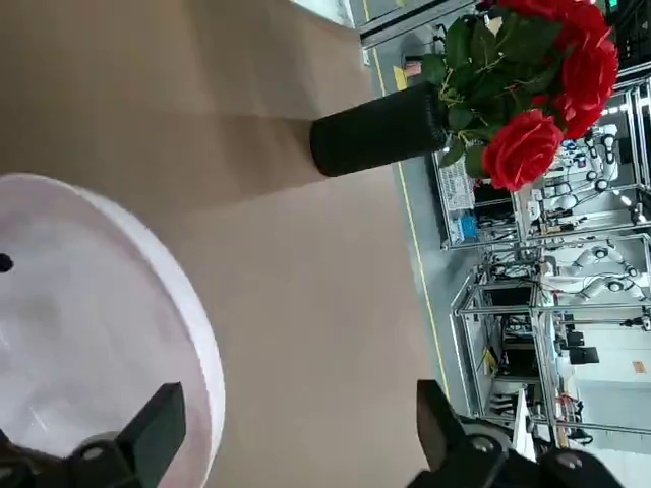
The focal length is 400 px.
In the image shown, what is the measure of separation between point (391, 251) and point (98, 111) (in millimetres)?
604

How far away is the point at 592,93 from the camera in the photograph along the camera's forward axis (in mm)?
440

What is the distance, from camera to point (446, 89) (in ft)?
1.718

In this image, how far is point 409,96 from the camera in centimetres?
52.6

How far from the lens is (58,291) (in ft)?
0.673

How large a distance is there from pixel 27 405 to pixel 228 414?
21.4cm

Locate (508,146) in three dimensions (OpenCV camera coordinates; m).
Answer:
(0.210, -0.115, 0.454)

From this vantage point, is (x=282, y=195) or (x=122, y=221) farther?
(x=282, y=195)

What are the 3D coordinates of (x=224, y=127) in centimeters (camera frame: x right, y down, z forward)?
(-11.8, -13.6, 45.3)

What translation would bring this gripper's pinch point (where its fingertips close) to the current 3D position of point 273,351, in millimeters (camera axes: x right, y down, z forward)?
(-56, 73, 321)

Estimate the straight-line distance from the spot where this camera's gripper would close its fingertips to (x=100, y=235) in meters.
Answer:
0.116

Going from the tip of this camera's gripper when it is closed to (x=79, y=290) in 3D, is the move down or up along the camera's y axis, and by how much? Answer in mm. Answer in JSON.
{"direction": "up", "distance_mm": 32}

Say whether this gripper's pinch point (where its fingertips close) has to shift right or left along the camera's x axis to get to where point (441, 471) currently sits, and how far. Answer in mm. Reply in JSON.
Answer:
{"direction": "right", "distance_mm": 33}

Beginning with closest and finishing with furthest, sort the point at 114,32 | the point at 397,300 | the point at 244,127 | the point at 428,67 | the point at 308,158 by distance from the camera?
the point at 114,32
the point at 244,127
the point at 428,67
the point at 308,158
the point at 397,300

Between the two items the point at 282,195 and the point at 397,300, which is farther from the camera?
the point at 397,300

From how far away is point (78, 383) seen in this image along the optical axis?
0.220 m

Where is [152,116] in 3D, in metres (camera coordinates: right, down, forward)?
(-0.166, -0.123, 0.373)

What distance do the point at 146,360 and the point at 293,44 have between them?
0.546 metres

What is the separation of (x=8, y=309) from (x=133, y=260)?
3.59 inches

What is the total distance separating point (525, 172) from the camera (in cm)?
46.6

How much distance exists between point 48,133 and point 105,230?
177mm

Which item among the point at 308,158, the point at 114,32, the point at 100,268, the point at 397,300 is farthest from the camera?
the point at 397,300

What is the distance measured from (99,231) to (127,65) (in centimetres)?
25.0

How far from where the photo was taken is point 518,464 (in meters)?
0.094

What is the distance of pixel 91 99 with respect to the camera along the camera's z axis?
0.324m

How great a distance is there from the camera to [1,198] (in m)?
0.172

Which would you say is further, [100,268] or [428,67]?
[428,67]
